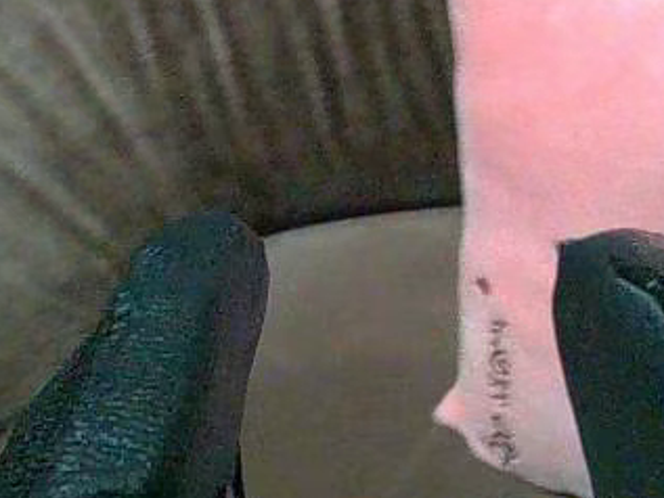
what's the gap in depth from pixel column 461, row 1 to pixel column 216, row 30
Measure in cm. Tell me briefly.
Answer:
25.7 centimetres behind.
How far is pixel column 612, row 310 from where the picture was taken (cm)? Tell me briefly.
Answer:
The camera is 8.3 centimetres from pixel column 612, row 310.
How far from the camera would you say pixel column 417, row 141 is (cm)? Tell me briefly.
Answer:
72.1 centimetres.
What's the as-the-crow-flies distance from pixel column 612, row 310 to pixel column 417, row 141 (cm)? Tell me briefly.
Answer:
approx 64.7 centimetres
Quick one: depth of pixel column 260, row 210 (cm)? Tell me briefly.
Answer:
That's 77.2 centimetres.
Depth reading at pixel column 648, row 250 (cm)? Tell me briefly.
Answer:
It's 8.9 centimetres away.
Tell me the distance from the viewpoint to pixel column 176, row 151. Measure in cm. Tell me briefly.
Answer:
72.4 centimetres, roughly.
